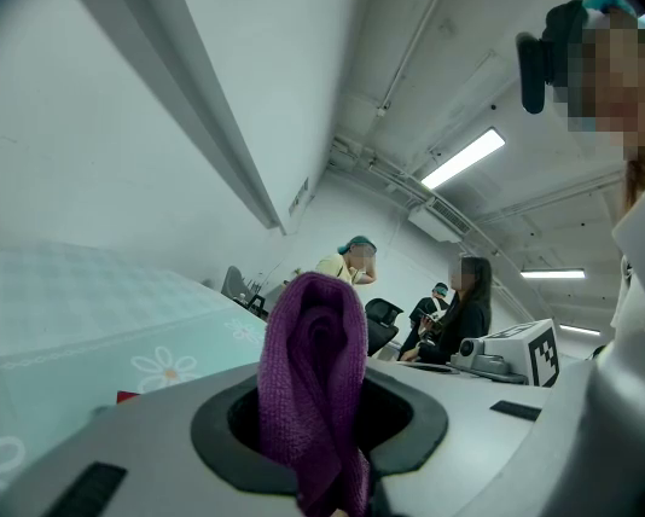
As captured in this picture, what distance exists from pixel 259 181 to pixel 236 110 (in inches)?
25.78

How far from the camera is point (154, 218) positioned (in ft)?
2.005

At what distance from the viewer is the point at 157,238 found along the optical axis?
687mm

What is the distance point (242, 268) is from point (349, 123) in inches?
94.29

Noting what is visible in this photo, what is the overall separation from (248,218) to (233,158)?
2.364 feet

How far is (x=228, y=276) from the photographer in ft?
4.357

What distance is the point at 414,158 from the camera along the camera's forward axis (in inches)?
93.98

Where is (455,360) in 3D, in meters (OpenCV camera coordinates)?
(0.146, 0.108, 0.157)

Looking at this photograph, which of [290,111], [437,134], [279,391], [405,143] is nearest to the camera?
[279,391]

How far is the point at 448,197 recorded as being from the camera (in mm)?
2811

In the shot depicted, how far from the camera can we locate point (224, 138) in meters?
0.763

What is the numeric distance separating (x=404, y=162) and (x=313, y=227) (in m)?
1.828

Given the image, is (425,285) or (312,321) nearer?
(312,321)

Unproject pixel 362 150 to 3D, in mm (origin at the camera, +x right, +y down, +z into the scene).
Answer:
(611, -1609, 2493)

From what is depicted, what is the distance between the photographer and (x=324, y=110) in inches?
58.71

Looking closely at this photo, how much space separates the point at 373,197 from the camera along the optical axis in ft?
11.122

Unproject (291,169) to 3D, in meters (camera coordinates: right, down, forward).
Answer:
(-0.282, -0.838, 1.615)

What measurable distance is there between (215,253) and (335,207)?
7.847ft

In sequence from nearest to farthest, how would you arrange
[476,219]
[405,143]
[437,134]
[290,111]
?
[290,111] < [437,134] < [405,143] < [476,219]

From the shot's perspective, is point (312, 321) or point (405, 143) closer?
point (312, 321)

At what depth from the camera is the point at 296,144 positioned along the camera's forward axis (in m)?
1.377

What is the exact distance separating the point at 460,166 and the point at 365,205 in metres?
1.873

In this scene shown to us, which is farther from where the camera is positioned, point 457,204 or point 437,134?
point 457,204
